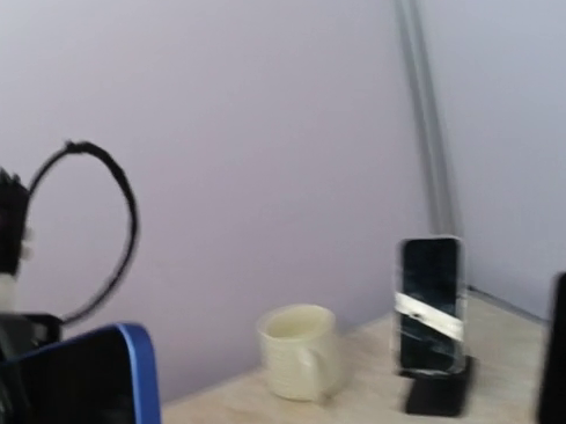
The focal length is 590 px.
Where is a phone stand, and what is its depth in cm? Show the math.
Position in the image: (441, 396)
Edge pixels: (412, 384), (469, 387)
Span in pixels = sqrt((469 - 412)^2 + (387 - 384)^2) = 57 px
Real span ≈ 6.6 cm
Distance = focal length * real span / span in pixels = 590 * 6.6 / 57 = 68.3 cm
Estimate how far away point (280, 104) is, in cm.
77.8
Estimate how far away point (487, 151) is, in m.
0.758
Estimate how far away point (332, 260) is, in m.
0.859
